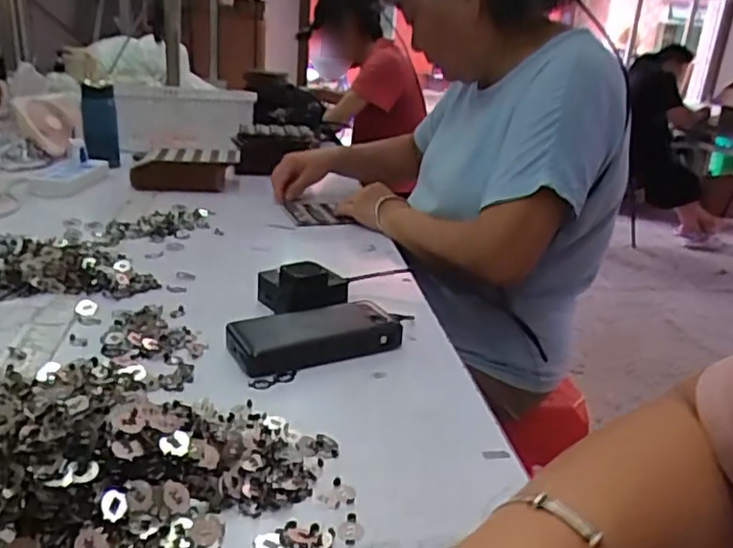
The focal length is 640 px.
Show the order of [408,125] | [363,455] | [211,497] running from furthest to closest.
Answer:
[408,125]
[363,455]
[211,497]

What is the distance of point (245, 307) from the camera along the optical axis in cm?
69.1

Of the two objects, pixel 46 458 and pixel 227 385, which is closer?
pixel 46 458

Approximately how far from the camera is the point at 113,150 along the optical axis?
4.157 ft

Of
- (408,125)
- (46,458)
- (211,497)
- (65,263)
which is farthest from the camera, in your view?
(408,125)

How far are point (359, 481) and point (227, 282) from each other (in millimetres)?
382

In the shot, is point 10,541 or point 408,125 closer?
point 10,541

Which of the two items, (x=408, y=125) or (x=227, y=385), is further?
(x=408, y=125)

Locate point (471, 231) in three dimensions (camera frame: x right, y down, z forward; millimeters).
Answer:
(134, -55, 820)

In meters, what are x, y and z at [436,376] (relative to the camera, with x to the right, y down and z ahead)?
(0.063, 0.093, 0.578)

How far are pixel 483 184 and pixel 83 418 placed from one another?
607mm

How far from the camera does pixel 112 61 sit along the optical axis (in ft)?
7.429

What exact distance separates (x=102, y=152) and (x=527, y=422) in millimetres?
927

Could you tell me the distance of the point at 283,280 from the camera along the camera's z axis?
0.671 metres

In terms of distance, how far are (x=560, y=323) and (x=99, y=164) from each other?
2.904 feet

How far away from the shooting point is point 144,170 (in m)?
1.117

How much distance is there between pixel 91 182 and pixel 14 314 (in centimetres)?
53.8

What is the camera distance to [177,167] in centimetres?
113.3

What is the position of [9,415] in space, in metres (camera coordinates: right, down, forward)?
(-0.206, 0.082, 0.370)

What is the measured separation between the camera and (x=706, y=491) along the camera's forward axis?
1.083 ft

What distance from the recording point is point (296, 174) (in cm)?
115.0

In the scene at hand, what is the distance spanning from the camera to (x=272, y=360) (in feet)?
1.826

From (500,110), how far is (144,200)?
0.596 meters
